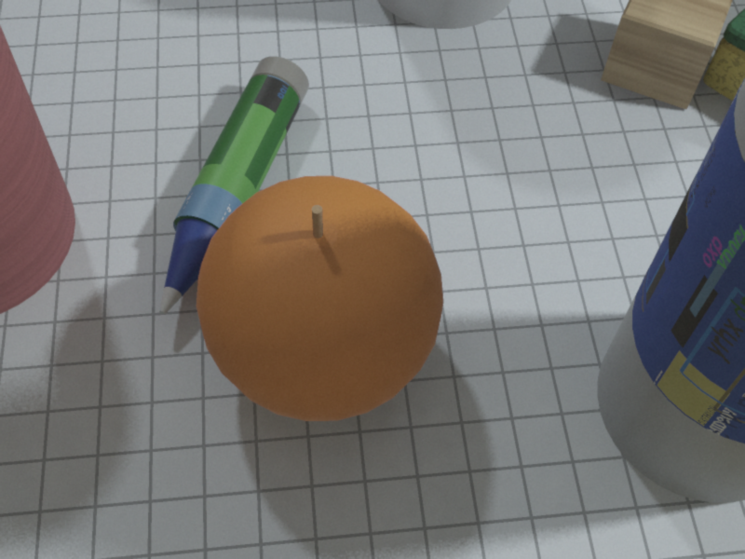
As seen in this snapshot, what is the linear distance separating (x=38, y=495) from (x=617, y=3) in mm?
267

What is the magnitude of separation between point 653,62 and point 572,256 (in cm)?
7.7

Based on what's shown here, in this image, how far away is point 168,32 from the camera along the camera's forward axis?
34.8cm

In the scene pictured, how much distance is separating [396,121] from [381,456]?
4.80 inches

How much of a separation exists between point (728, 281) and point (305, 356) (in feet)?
0.31

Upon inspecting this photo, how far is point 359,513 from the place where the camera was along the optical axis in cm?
25.5

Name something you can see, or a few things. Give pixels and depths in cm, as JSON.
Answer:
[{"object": "marker", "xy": [234, 167], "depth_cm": 29.3}]

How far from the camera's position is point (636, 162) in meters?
0.32

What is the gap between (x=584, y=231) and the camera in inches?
12.05

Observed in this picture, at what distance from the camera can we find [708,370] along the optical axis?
212 mm

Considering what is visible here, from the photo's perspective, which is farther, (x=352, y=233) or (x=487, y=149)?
(x=487, y=149)

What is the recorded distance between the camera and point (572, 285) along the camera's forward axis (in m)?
0.29

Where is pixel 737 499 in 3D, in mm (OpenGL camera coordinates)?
(99, -60, -258)

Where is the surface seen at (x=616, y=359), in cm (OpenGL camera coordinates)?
(6.6, -2.1, -25.6)

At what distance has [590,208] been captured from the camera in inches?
12.24

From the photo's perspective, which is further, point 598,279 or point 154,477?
point 598,279

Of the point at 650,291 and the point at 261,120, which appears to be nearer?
the point at 650,291

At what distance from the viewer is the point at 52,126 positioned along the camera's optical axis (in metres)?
0.32
